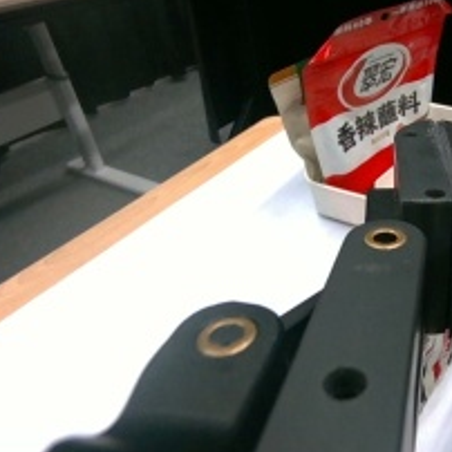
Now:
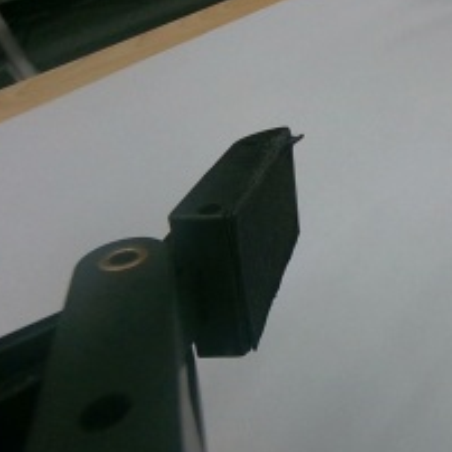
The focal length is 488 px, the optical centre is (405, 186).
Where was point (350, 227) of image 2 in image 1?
out of view
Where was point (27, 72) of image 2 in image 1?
out of view
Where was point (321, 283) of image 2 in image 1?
out of view
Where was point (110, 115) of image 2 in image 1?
out of view
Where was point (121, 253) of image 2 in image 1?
on the gripper
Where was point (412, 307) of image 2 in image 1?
out of view
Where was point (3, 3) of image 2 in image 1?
out of view
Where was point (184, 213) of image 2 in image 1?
on the gripper
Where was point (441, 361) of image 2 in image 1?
out of view
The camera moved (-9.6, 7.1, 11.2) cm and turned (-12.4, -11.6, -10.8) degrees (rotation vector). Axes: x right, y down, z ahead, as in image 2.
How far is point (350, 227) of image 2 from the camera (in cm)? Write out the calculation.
Same point in image 1: out of view, so can't triangulate
Depth ≈ 24.5 cm
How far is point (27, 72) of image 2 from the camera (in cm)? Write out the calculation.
Same point in image 1: out of view, so can't triangulate
Depth ≈ 141.0 cm
